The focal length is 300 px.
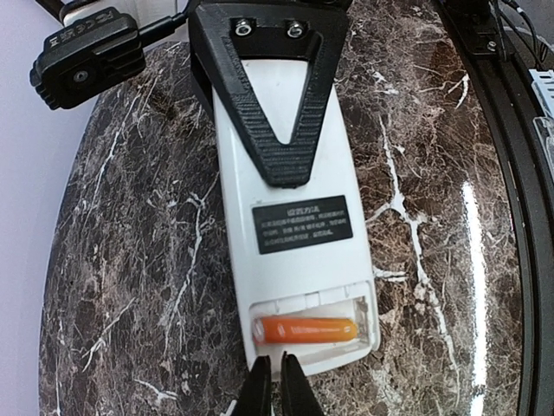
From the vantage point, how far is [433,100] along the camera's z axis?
0.909ft

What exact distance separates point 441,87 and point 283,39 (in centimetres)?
26.2

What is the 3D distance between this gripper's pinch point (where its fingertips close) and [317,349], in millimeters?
20

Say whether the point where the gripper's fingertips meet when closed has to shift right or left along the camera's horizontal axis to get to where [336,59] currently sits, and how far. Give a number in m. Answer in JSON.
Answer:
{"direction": "right", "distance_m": 0.024}

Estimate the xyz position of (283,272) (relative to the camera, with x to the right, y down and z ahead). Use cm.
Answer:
(0.5, 2.2, 10.2)

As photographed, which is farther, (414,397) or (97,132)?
(97,132)

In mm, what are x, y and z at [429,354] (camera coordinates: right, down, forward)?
(134, 122, 204)

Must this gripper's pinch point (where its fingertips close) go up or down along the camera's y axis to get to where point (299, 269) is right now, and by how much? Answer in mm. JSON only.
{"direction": "up", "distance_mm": 33}

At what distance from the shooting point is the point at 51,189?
1.671 ft

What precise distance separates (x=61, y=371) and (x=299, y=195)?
515 mm

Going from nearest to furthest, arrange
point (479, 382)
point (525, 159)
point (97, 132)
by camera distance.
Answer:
point (479, 382), point (525, 159), point (97, 132)

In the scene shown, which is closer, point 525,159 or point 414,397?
point 414,397

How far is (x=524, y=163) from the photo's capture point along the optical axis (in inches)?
8.49

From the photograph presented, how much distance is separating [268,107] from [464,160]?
0.769 feet

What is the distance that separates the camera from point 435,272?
0.23m

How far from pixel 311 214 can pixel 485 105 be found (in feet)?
0.93

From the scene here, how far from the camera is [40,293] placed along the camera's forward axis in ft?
1.49

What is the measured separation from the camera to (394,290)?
235mm

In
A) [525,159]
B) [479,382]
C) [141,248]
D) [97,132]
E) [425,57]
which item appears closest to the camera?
[479,382]

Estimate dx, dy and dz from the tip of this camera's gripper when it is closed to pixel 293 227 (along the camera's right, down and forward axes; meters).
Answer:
(0.006, -0.048, 0.012)

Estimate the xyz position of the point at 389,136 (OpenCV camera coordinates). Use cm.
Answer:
(12.4, -7.5, 28.4)

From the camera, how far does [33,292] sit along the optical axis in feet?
1.45

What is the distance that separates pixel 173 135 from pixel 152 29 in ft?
1.03

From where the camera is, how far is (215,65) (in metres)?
0.10

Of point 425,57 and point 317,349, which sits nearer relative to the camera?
point 317,349

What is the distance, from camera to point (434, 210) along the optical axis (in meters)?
0.24

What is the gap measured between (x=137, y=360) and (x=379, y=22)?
0.55 meters
